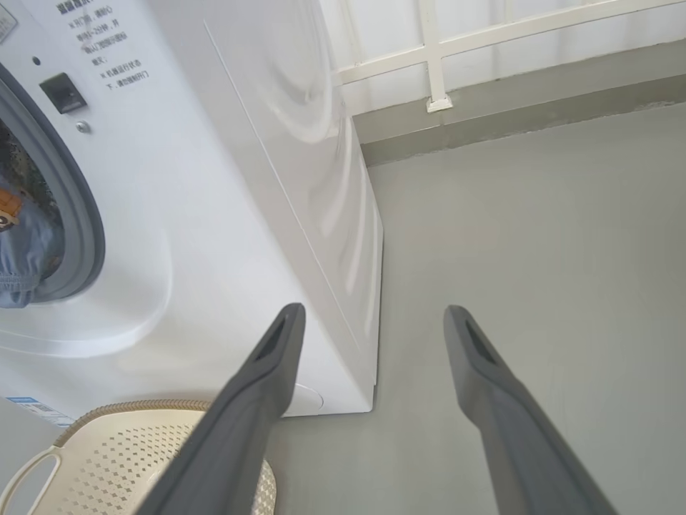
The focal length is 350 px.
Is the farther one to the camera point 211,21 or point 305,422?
point 305,422

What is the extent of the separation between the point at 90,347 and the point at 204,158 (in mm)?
332

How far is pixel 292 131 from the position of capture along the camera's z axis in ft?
1.07

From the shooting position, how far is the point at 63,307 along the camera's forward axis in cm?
39.1

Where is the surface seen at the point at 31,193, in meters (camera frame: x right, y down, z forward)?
(-0.283, -0.058, 0.324)

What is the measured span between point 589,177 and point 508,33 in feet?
1.40

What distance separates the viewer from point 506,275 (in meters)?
0.55

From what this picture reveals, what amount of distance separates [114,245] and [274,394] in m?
0.31

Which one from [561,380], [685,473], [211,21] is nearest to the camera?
[211,21]

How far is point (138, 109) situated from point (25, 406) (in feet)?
2.05

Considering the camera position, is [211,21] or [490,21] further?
[490,21]

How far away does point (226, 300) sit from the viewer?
0.32 m

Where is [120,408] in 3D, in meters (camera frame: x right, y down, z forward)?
(-0.276, 0.188, 0.442)

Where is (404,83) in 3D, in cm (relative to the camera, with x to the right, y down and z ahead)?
(16.8, -46.8, 92.3)

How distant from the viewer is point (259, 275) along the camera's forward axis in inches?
11.30

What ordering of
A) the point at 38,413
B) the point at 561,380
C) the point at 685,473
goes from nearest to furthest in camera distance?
1. the point at 685,473
2. the point at 561,380
3. the point at 38,413

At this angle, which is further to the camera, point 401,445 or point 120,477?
point 120,477

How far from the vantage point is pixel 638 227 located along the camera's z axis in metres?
0.52

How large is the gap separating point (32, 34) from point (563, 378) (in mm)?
557

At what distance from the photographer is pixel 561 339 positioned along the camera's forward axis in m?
0.43

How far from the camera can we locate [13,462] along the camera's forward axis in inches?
24.08

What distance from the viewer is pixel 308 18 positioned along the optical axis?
1.365 ft

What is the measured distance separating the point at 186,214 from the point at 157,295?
12.9cm
